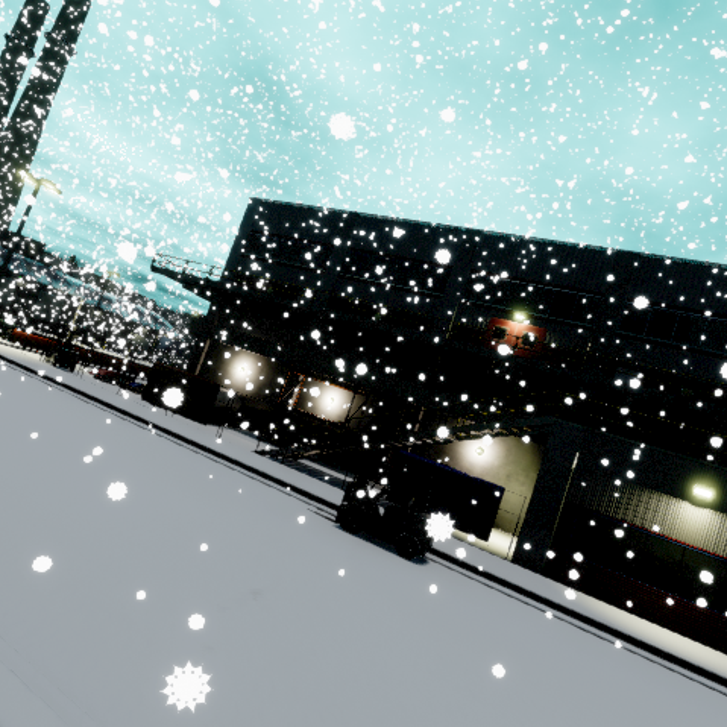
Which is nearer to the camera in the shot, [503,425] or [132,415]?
[503,425]

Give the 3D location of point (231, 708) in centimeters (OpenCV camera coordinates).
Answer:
(-128, 335, 461)

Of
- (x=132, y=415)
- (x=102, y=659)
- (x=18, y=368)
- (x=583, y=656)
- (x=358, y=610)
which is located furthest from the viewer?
(x=18, y=368)

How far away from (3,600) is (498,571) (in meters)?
11.8

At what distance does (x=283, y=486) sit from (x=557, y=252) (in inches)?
749

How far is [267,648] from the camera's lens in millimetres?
5904

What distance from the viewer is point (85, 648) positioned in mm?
4770

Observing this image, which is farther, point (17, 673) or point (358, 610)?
point (358, 610)

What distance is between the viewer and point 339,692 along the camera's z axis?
5480 mm

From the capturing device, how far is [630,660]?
34.0 ft

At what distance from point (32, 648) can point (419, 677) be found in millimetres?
4638

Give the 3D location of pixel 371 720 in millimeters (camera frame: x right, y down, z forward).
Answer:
(83, 3898, 5170)

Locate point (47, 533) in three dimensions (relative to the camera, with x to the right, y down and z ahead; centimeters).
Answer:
(-460, 248, 702)

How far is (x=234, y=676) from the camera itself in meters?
5.14

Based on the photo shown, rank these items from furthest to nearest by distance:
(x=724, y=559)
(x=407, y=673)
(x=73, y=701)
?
1. (x=724, y=559)
2. (x=407, y=673)
3. (x=73, y=701)

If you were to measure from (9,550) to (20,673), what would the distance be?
267 cm

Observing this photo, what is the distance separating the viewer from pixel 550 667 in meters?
8.44

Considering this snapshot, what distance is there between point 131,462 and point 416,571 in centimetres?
787

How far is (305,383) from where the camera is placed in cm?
2979

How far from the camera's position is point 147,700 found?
4.34 metres

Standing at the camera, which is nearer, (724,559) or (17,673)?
(17,673)

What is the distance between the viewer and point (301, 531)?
458 inches

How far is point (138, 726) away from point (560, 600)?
37.4 feet
